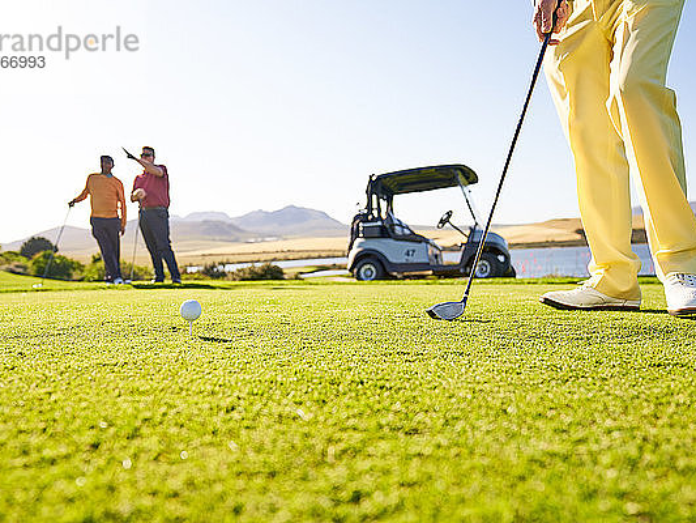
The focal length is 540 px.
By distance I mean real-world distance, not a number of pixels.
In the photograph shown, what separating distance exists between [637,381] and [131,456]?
1.00 m

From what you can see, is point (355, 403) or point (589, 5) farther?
point (589, 5)

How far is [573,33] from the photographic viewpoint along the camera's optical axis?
2640mm

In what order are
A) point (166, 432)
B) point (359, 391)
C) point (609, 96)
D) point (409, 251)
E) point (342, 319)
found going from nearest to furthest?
point (166, 432)
point (359, 391)
point (342, 319)
point (609, 96)
point (409, 251)

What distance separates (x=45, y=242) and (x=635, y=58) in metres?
22.3

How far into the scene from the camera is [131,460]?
0.75m

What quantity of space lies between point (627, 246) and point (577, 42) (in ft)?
3.34

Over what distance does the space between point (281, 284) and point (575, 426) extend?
259 inches

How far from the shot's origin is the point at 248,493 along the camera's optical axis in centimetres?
67

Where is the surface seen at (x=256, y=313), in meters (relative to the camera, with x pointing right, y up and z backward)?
(-0.43, -0.24, -2.55)

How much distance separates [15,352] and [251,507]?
122cm

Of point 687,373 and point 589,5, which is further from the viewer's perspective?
point 589,5

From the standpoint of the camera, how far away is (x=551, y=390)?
1.08 m

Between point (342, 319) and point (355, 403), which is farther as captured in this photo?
point (342, 319)

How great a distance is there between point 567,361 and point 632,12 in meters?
1.78

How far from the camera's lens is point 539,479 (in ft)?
2.27

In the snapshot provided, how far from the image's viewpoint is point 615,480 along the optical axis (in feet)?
2.26

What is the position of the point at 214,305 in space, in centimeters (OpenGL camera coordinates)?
(-76, -25, -307)

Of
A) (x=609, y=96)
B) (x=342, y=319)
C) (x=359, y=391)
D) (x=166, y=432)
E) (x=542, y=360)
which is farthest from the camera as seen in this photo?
(x=609, y=96)

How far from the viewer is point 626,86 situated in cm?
231

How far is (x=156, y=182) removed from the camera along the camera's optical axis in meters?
7.95

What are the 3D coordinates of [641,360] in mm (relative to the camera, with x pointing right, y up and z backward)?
(727, -244, -1346)

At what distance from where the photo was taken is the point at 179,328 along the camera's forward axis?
6.60 ft
